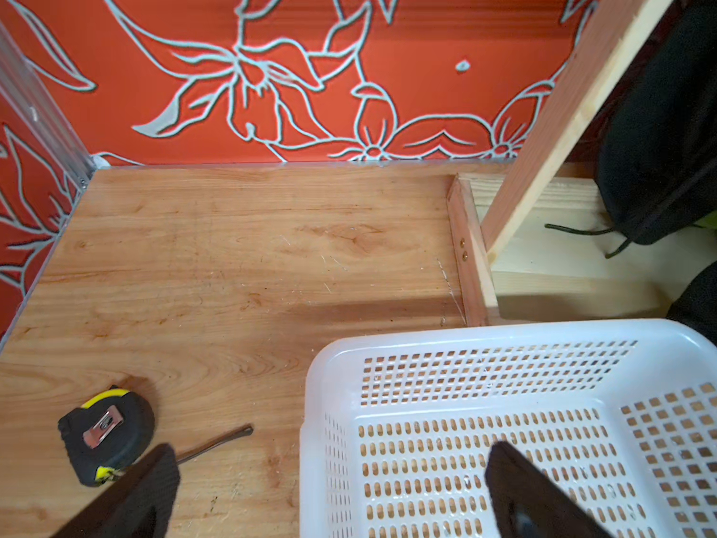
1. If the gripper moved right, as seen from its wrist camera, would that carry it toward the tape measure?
no
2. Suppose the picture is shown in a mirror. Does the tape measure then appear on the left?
no
